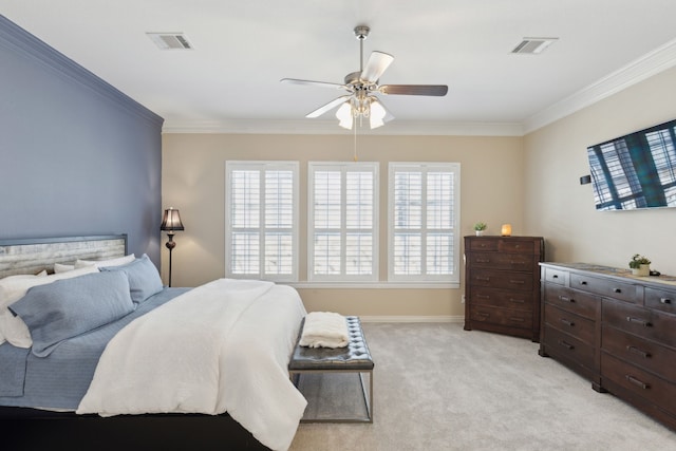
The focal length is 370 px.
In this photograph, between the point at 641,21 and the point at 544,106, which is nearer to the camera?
the point at 641,21

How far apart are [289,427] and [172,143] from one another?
172 inches

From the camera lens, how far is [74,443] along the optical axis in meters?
2.21

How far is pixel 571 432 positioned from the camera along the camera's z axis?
2549 mm

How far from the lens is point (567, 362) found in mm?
3609

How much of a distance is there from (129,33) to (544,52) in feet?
10.9

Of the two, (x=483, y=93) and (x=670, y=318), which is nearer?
(x=670, y=318)

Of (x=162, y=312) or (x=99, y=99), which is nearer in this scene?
(x=162, y=312)

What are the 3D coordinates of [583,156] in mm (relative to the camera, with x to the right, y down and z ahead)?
(2676, -748, 4059)

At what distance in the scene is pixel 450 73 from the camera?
3582mm

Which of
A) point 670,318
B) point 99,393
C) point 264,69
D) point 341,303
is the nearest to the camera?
point 99,393

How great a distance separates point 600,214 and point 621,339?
4.58ft

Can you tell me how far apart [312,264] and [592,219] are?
11.1ft

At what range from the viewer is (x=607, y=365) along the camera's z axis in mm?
3088

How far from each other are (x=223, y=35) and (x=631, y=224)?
3.92 m

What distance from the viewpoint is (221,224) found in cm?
527

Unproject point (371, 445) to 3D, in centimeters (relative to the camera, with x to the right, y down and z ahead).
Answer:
(21, 140, 238)

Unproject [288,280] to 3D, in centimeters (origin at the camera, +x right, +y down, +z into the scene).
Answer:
(-69, 78, 526)

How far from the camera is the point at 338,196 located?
208 inches

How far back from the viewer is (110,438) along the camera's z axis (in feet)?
7.25

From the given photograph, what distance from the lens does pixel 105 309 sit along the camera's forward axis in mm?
2668

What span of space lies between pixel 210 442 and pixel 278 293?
1.55m

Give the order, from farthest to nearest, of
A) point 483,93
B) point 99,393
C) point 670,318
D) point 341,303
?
1. point 341,303
2. point 483,93
3. point 670,318
4. point 99,393
